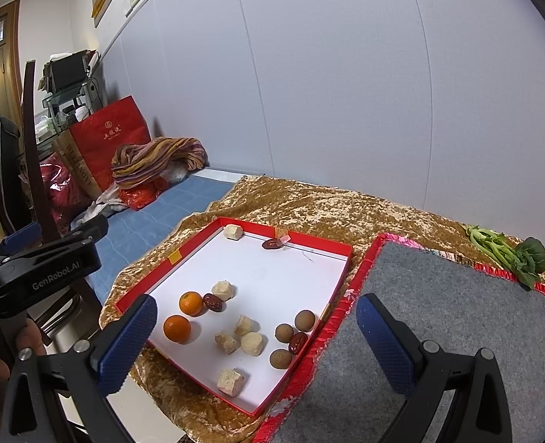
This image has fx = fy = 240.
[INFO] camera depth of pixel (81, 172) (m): 0.606
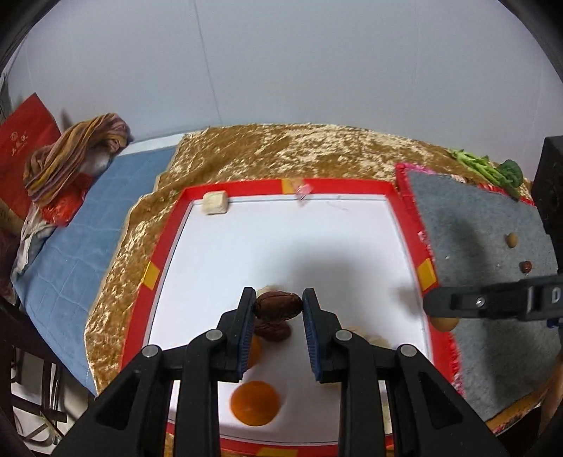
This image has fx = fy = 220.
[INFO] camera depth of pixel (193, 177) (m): 0.294
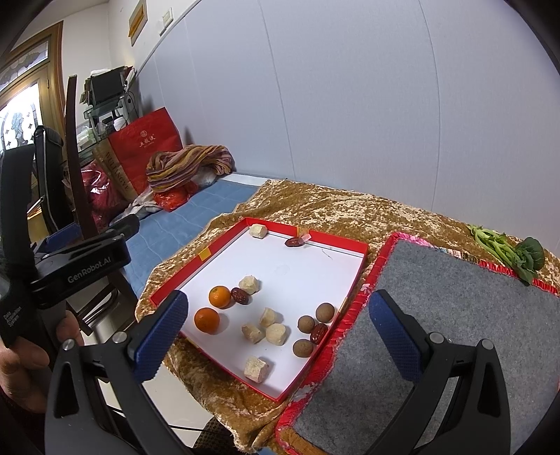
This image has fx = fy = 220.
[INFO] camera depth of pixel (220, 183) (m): 0.732
